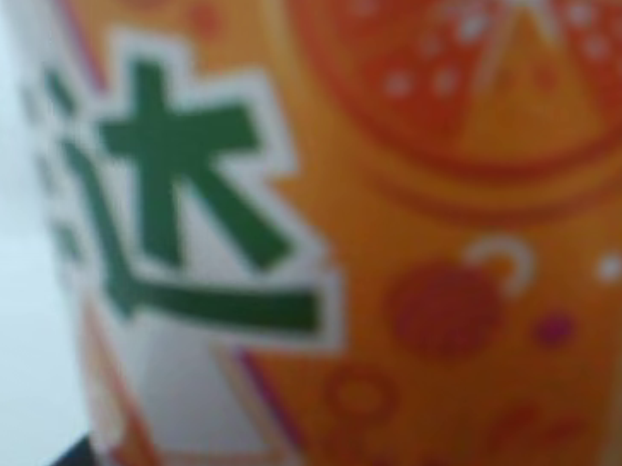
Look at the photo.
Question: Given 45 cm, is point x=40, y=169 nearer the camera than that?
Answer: yes

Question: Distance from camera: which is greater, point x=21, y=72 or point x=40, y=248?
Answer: point x=21, y=72

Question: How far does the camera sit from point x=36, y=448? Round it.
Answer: ~23 cm

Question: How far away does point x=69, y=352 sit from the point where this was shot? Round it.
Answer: ~26 cm

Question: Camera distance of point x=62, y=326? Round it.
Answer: ~27 cm

